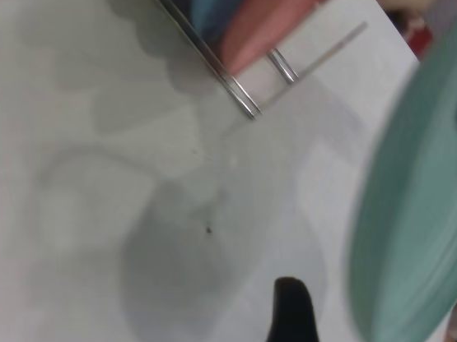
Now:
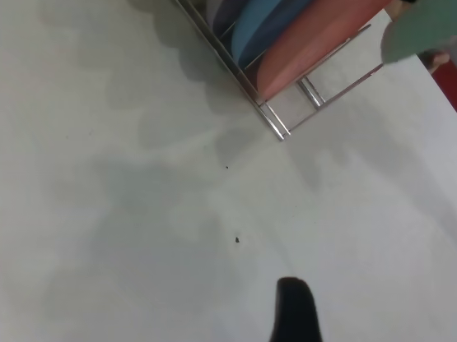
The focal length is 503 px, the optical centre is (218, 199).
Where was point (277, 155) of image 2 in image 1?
[249, 136]
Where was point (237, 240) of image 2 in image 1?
[209, 230]
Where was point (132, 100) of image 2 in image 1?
[86, 82]
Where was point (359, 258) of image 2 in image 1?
[337, 240]
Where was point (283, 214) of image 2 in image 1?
[257, 199]
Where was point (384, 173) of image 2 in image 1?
[360, 149]
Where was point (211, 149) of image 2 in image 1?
[176, 132]
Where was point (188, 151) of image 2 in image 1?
[152, 136]
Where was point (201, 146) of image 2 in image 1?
[165, 130]
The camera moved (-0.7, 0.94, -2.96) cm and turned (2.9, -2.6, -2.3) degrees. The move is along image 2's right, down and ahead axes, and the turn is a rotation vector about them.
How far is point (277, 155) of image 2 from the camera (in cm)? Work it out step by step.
In image 1: (249, 136)
Lens distortion: small
With the camera's turn undone = (249, 136) rotated by (-2.9, 2.6, 2.3) degrees = (274, 163)
Shift in y = 163 - 155 = 8 px, too small to triangulate
Depth by eye ≈ 48.0 cm
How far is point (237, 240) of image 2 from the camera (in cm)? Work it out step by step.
In image 1: (209, 230)
Lens distortion: small
With the camera's turn undone = (209, 230) rotated by (-2.9, 2.6, 2.3) degrees = (230, 256)
Shift in y = 256 - 240 = 16 px
Pixels from centre = 256 - 199 = 57 px
Depth = (focal length * move down - pixels from centre * move ahead) / shift = (503 * 0.94 - 57 * (-2.96)) / 16 = (472.82 - (-168.72)) / 16 = 641.54 / 16 = 40.1 cm
